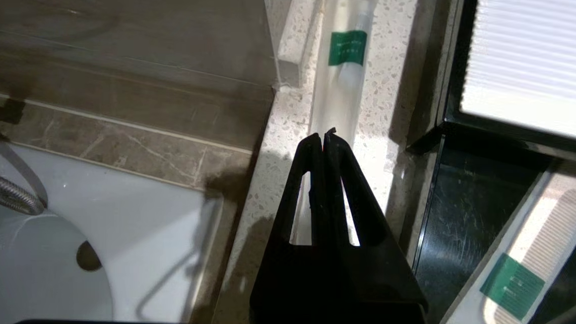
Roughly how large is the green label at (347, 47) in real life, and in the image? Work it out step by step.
Real span ≈ 2.6 cm
Edge pixels: (330, 47), (365, 47)
Span in pixels = 365 − 330 = 35 px
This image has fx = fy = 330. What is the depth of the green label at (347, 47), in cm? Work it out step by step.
Distance from the camera = focal length × real span ÷ span in pixels = 330 × 2.6 ÷ 35 = 24.5 cm
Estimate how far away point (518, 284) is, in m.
0.197
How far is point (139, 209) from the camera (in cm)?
50.1
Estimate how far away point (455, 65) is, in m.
0.180
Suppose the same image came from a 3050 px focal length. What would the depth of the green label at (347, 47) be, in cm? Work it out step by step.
Distance from the camera = focal length × real span ÷ span in pixels = 3050 × 2.6 ÷ 35 = 226.6 cm
